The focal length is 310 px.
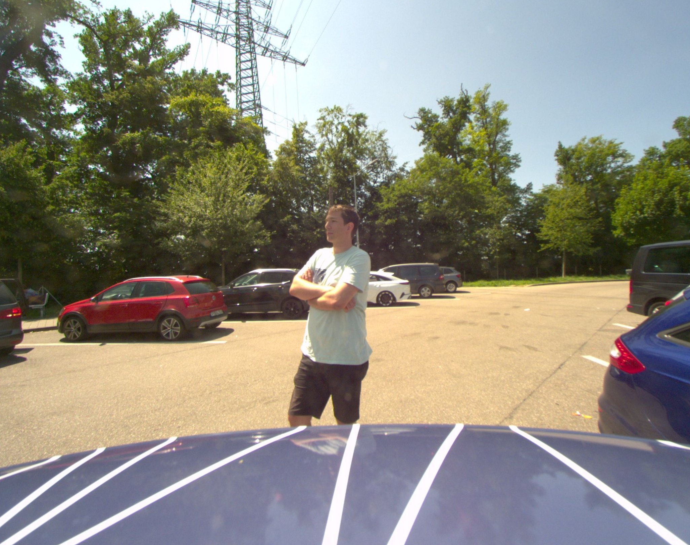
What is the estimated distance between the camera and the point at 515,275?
111ft

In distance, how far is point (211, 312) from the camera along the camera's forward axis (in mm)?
7654

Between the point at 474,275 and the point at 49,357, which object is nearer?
the point at 49,357

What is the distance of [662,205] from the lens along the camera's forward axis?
23.0m

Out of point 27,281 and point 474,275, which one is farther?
point 474,275

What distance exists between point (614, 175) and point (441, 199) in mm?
27869

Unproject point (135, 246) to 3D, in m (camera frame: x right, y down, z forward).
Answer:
(-13.50, -1.70, 20.39)

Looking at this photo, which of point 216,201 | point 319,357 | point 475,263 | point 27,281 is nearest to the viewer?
point 319,357

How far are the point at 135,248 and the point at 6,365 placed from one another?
636 inches

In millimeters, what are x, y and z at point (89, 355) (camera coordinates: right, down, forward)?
(-5364, 1756, 6688)

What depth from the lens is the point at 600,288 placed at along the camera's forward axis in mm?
18193

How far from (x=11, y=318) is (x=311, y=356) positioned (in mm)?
7463

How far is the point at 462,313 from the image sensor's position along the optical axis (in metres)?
10.4

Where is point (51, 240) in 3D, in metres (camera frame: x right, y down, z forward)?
(-11.84, -1.31, 12.87)

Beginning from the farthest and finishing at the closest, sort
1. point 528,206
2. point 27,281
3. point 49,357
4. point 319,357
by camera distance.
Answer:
point 528,206
point 27,281
point 49,357
point 319,357

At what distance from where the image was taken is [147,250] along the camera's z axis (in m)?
20.8

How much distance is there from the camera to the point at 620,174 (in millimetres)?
41034

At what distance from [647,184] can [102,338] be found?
3592 centimetres

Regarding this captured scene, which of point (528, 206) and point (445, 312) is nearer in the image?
point (445, 312)

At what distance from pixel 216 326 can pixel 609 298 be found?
1605cm

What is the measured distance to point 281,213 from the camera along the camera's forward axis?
78.7 feet

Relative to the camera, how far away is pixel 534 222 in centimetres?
3321

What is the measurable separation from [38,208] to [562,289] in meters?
26.1
